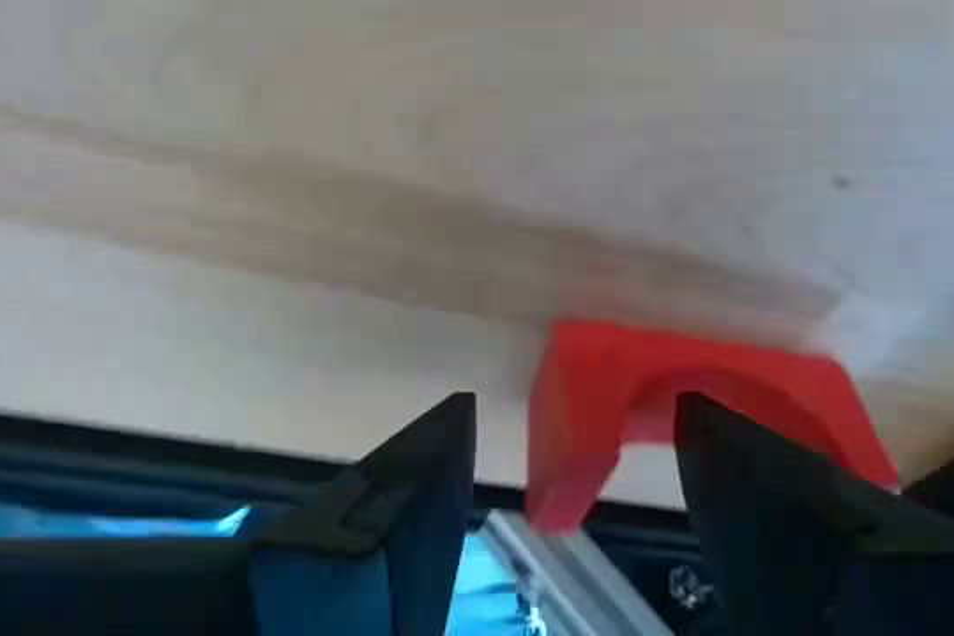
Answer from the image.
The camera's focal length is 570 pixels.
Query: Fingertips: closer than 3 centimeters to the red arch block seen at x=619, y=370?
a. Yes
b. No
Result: a.
